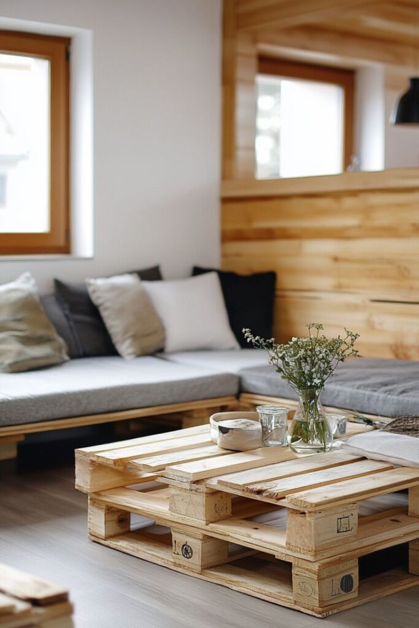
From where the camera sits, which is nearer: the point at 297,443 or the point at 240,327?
the point at 297,443

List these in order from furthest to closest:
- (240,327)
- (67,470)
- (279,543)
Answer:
1. (240,327)
2. (67,470)
3. (279,543)

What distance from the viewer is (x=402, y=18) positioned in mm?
6035

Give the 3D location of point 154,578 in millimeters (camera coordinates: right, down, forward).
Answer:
(-163, 790, 2672)

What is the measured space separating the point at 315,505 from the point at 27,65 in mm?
3325

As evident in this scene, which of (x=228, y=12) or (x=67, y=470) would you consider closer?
(x=67, y=470)

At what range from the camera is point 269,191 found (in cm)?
501

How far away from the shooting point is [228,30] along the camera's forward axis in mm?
5254

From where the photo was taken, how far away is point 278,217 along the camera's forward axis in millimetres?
5035

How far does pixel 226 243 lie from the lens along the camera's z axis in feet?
17.7

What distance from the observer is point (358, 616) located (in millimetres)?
2396

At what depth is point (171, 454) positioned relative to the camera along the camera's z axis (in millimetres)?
2939

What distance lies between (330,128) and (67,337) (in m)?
2.90

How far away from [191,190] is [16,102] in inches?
43.8

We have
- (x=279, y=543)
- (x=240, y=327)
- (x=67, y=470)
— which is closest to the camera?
(x=279, y=543)

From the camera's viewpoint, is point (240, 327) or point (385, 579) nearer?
point (385, 579)

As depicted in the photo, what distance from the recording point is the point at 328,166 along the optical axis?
6457 millimetres

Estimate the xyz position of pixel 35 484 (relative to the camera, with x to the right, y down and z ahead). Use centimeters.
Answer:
(-72, 71, 371)

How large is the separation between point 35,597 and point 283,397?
7.65ft

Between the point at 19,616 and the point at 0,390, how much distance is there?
1.99 m

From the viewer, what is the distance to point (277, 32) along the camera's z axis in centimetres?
559

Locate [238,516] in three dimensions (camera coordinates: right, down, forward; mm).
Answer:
(95, 650, 2873)

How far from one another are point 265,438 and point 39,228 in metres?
2.42
